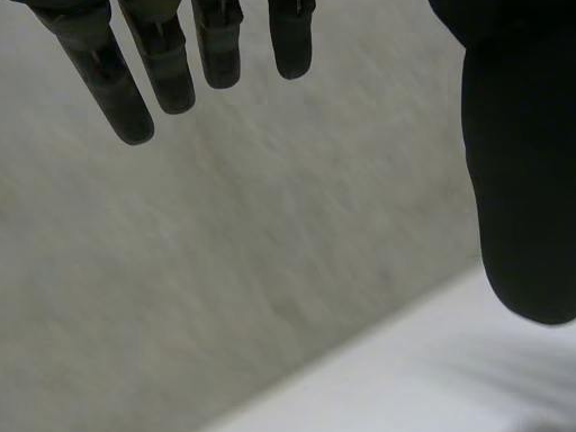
the spot at 421,224 camera depth:
0.78 m.
shallower of the spot at 87,223 and the spot at 353,278:
The spot at 87,223.
range to the spot at 170,415:
0.63 m.
Distance (the spot at 259,369, the spot at 170,415):
0.14 m.
the spot at 16,122 observed depth:
0.59 m.
depth reading for the spot at 178,334:
0.64 m.
